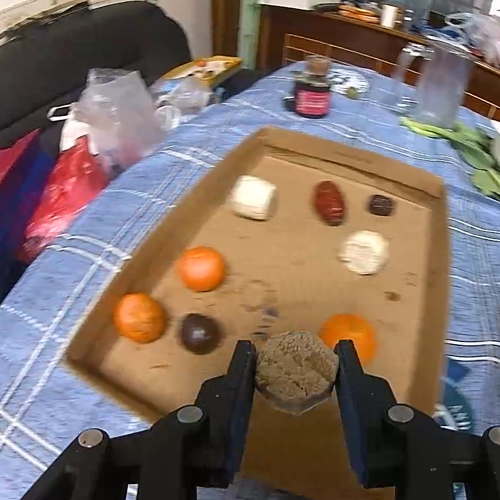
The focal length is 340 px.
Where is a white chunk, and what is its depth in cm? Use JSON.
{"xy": [364, 251], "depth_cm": 24.7}
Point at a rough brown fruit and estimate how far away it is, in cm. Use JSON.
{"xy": [295, 370], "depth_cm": 10.4}
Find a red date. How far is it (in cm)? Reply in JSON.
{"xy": [330, 202], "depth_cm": 28.7}
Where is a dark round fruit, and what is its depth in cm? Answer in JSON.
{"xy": [199, 332], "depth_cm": 19.3}
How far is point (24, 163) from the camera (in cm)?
47.7
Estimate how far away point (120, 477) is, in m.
0.062
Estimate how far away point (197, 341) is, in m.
0.192
